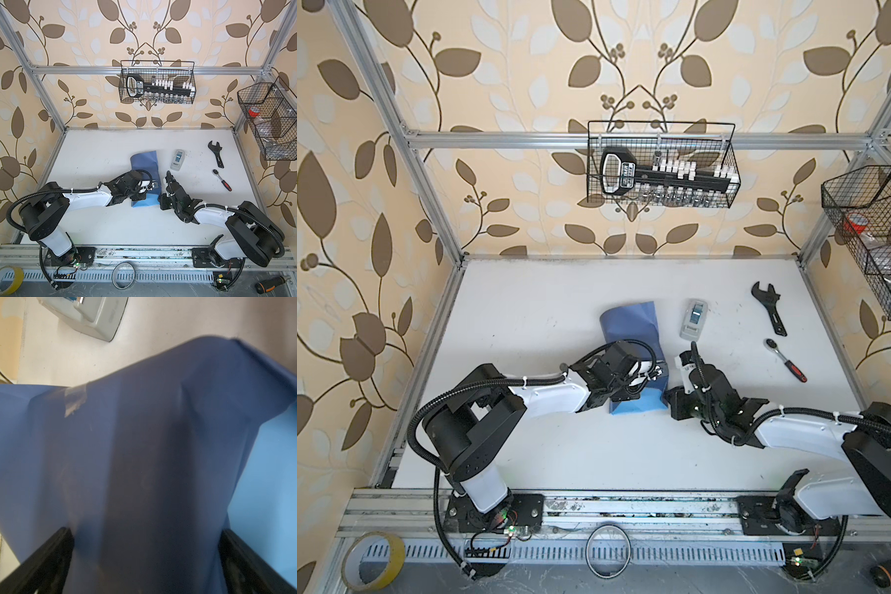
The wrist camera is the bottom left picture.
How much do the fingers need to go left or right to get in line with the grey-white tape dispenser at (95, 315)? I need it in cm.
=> left by 5.1
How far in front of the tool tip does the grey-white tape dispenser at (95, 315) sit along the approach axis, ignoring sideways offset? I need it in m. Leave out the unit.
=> 0.146
